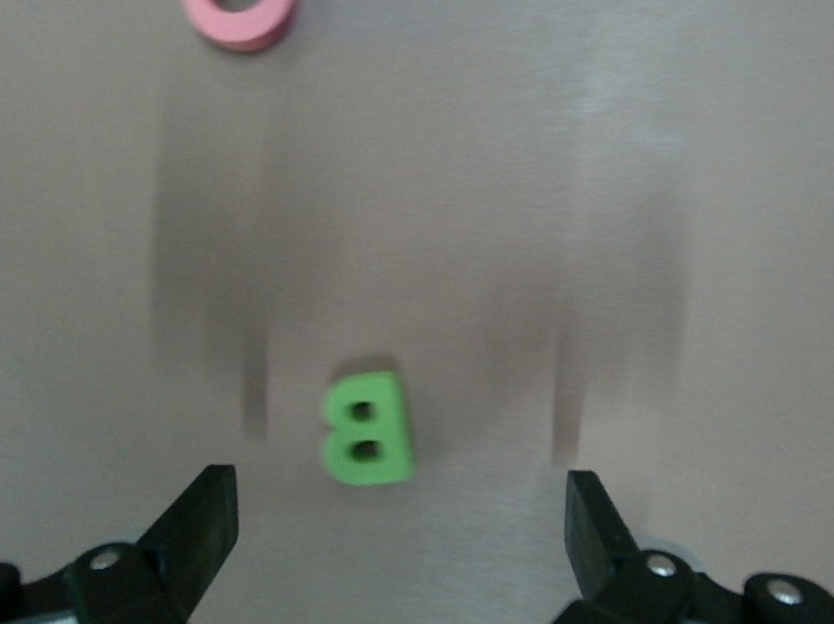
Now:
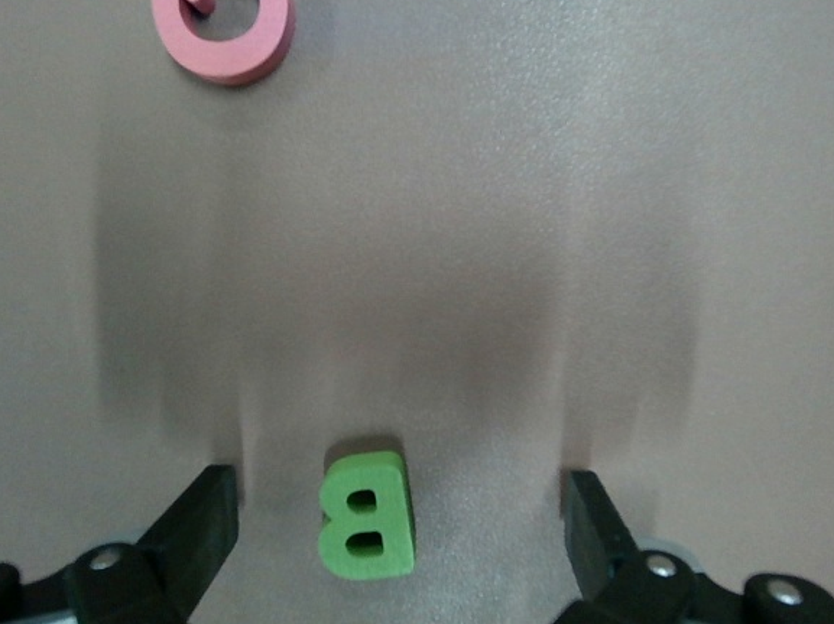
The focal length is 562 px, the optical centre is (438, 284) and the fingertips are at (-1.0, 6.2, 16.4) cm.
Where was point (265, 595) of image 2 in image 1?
[273, 504]
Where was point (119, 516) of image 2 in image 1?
[152, 450]
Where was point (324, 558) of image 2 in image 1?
[326, 464]
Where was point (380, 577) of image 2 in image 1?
[380, 483]
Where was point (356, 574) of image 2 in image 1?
[356, 479]
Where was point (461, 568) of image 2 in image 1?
[457, 482]
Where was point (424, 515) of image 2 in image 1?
[423, 431]
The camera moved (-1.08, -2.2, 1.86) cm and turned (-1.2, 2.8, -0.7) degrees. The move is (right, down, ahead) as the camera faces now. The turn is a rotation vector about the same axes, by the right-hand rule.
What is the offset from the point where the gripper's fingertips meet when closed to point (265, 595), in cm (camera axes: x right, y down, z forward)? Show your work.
In image 1: (273, 504)
Lens distortion: small
Corrected for the turn = (273, 504) rotated by (1.2, -2.8, 0.7) degrees = (242, 492)
Parallax in y = 492 - 595 = -103 px
Pixels from centre = 492 - 284 = 208 px
Depth = (focal length * move down - pixels from centre * move ahead) / parallax = (562 * (-2.2) - 208 * 1.86) / (-103) = (-1236.4 - 386.88) / (-103) = -1623.28 / (-103) = 15.8 cm
Right of the camera = (x - centre x) * depth / focal length = (265 - 438) * 15.8 / 562 = -4.9 cm
Down from the camera = (y - centre y) * depth / focal length = (595 - 284) * 15.8 / 562 = 8.7 cm
Offset = (right, down, depth) - fingertips = (-4.9, 8.7, 15.8) - (-1.0, 6.2, 16.4) = (-3.9, 2.5, -0.6) cm
Would closing now pinch that exact spot? no
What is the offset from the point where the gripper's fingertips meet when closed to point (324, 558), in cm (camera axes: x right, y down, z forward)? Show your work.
In image 1: (326, 464)
Lens distortion: small
Corrected for the turn = (326, 464) rotated by (1.2, -2.8, 0.7) degrees = (296, 451)
Parallax in y = 451 - 558 = -107 px
Pixels from centre = 451 - 284 = 167 px
Depth = (focal length * move down - pixels from centre * move ahead) / parallax = (562 * (-2.2) - 167 * 1.86) / (-107) = (-1236.4 - 310.62) / (-107) = -1547.02 / (-107) = 14.5 cm
Right of the camera = (x - centre x) * depth / focal length = (324 - 438) * 14.5 / 562 = -2.9 cm
Down from the camera = (y - centre y) * depth / focal length = (558 - 284) * 14.5 / 562 = 7.1 cm
Offset = (right, down, depth) - fingertips = (-2.9, 7.1, 14.5) - (-1.0, 6.2, 16.4) = (-1.9, 0.9, -1.9) cm
Would closing now pinch that exact spot? yes
